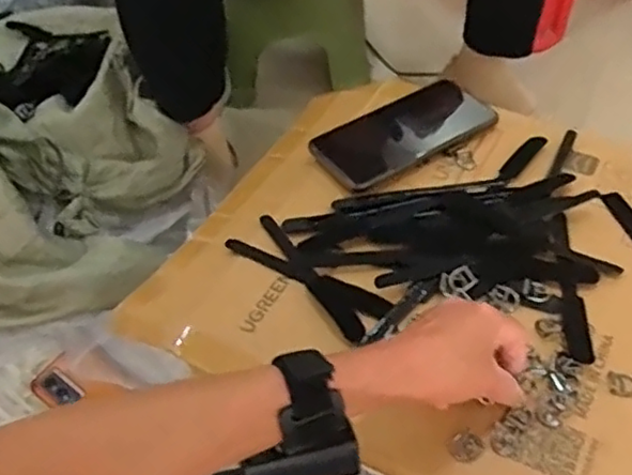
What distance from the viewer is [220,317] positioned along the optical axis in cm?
50.1

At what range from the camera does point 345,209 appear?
57.0 cm

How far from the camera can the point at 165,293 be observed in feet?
1.750

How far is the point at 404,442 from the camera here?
42.9cm

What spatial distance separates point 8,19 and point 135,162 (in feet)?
1.214

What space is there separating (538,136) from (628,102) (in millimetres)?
638

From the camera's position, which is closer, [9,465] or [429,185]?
[9,465]

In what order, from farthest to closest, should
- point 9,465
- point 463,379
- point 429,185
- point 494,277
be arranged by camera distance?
point 429,185 → point 494,277 → point 463,379 → point 9,465

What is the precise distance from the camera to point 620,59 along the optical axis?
1214mm

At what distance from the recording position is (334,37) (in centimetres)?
118.2

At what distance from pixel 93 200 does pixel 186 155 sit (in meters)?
0.127

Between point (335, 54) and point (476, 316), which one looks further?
point (335, 54)

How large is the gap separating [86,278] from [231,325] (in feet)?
0.998

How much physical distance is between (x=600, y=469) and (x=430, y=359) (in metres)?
0.138

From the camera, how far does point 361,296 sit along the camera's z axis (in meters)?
0.511

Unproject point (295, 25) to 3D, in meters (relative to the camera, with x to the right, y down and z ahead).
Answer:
(-0.033, -0.347, 1.151)

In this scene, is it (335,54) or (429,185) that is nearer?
(429,185)

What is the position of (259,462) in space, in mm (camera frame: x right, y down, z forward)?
(-33, 129, 387)

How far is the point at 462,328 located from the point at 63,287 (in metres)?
0.503

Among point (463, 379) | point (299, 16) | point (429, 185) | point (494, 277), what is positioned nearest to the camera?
point (463, 379)

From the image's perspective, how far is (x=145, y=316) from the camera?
20.72 inches

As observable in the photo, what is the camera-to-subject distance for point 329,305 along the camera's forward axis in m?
0.513

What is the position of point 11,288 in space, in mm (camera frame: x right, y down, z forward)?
(-335, 57, 760)
